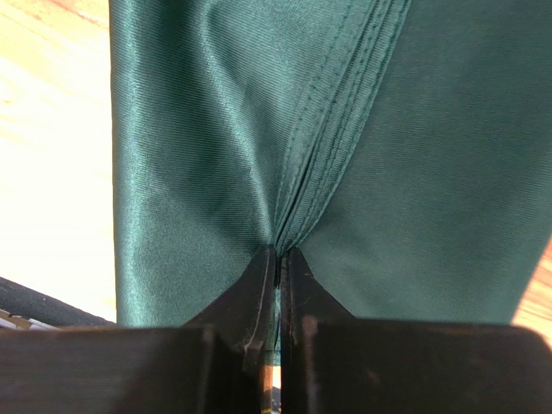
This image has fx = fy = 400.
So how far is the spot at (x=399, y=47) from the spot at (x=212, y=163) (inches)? 3
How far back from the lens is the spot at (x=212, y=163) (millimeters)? 136
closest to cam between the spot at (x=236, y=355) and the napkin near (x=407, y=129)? spot at (x=236, y=355)
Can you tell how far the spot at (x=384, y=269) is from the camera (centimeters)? 15
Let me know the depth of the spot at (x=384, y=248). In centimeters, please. 15
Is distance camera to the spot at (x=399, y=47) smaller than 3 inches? no
